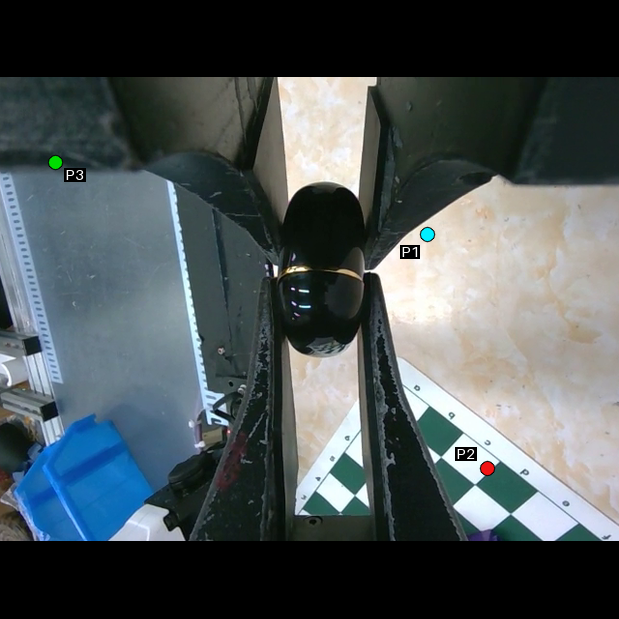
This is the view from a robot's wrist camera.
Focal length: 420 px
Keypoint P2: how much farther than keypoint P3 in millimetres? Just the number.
329

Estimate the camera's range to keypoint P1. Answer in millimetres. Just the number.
340

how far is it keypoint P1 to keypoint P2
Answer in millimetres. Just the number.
212

